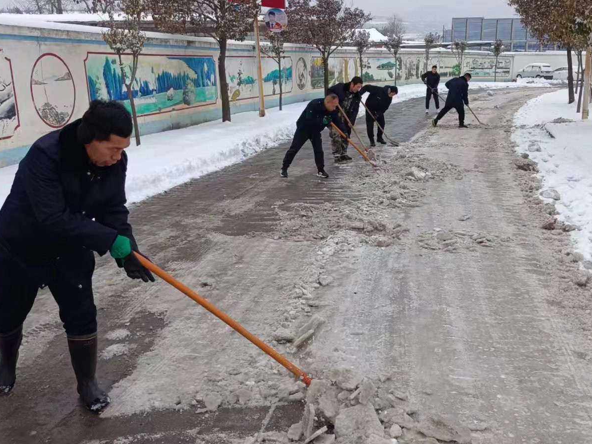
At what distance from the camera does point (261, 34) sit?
20147mm

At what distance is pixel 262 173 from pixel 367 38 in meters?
22.8

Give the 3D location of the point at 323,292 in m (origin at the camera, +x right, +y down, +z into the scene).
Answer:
(0.23, 0.59, 4.51)

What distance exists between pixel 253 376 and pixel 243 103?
1619cm

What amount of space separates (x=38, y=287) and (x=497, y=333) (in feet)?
9.70

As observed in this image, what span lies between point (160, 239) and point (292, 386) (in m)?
3.31

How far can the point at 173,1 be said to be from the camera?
46.2 feet

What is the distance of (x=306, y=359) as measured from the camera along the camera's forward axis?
347 centimetres

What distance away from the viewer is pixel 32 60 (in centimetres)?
984

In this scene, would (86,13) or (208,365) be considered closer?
(208,365)

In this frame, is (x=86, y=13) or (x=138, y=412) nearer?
(x=138, y=412)

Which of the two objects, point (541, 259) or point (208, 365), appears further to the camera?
point (541, 259)

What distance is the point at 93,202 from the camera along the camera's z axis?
2903 millimetres

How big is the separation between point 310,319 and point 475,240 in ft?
8.30

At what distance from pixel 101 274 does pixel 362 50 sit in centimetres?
2816

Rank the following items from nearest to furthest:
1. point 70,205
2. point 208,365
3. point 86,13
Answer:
1. point 70,205
2. point 208,365
3. point 86,13

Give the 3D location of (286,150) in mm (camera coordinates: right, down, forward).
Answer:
(-210, -1669, 12411)

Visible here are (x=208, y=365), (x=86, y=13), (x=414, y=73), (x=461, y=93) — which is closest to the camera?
(x=208, y=365)

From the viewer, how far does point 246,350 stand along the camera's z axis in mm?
3624

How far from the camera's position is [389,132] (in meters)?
14.6

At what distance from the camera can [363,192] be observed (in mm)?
7782

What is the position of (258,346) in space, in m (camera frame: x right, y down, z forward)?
(-0.22, 0.76, 3.32)

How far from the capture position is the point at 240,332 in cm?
323
